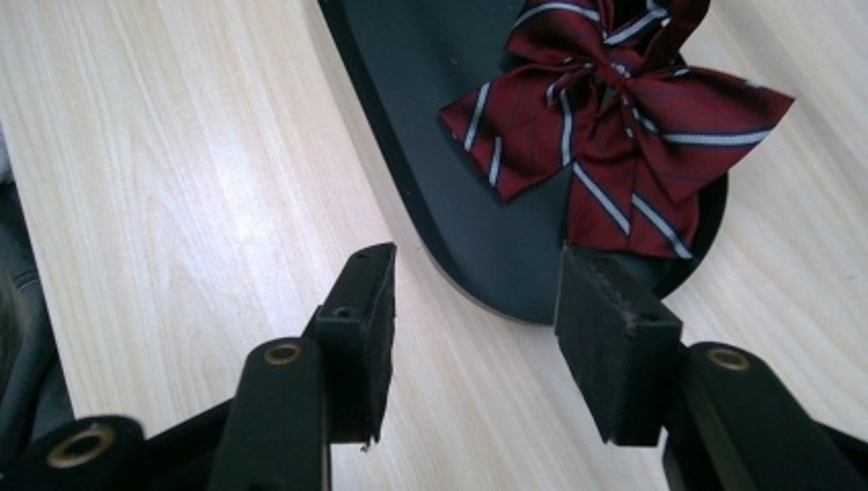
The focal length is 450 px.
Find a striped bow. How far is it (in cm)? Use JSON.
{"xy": [613, 113], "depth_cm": 21.7}
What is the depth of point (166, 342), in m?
0.23
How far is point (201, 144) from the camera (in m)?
0.25
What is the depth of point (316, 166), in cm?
24.7
